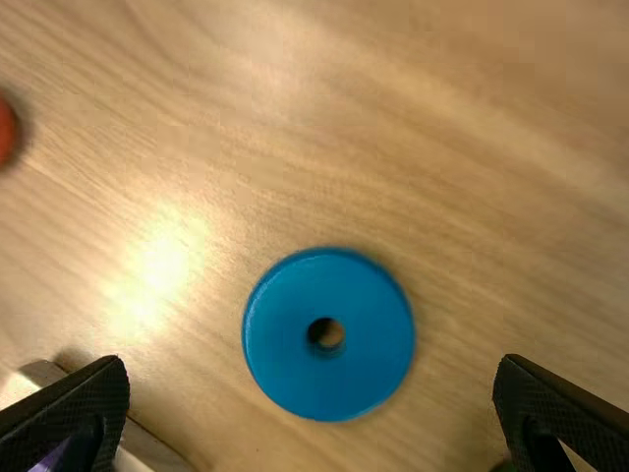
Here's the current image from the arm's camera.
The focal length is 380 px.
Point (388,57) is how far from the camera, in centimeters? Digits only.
16.2
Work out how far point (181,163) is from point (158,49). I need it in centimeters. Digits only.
5.4
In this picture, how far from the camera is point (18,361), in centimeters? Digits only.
17.6
